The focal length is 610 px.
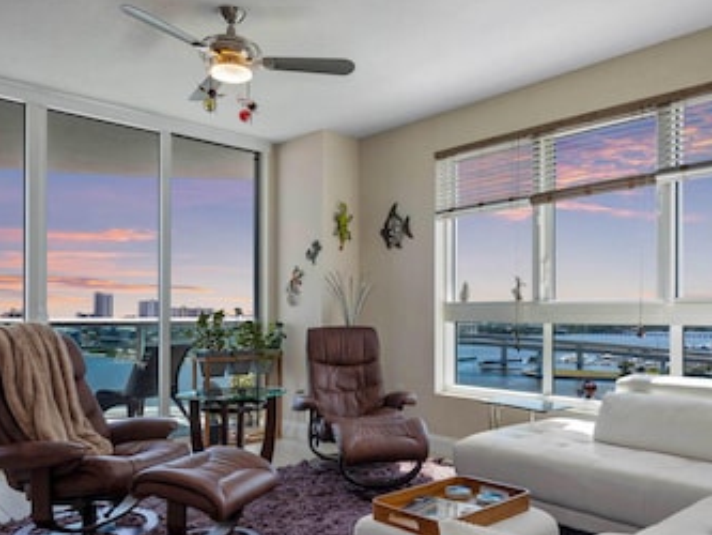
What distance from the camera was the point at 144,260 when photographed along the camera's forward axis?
5.36m

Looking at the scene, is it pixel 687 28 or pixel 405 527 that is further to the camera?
pixel 687 28

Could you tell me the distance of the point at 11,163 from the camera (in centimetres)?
474

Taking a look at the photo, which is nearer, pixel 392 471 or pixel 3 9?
pixel 3 9

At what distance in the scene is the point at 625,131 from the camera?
150 inches

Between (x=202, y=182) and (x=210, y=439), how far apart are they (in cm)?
244

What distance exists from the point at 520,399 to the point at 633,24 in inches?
93.6

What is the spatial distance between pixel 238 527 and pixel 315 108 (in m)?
3.16

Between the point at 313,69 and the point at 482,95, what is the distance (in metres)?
1.79

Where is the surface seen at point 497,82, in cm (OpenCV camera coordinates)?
(100, -128, 428)

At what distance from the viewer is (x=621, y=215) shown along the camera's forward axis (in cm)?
384

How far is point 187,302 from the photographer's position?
5508 mm

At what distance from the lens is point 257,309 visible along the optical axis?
5.95 m

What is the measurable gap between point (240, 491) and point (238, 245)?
355 cm

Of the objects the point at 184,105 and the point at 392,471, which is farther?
the point at 184,105

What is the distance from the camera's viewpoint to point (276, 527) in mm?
3095

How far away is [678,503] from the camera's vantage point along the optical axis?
7.53 ft

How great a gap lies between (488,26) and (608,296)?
1.83 m

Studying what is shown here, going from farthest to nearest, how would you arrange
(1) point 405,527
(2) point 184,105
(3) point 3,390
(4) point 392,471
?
(2) point 184,105, (4) point 392,471, (3) point 3,390, (1) point 405,527

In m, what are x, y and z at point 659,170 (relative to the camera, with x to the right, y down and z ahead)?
(1.83, -0.58, 3.55)

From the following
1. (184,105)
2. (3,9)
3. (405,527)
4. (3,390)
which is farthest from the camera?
(184,105)

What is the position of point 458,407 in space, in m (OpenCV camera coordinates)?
(0.81, 1.10, 4.62)

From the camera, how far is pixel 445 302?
4914 millimetres
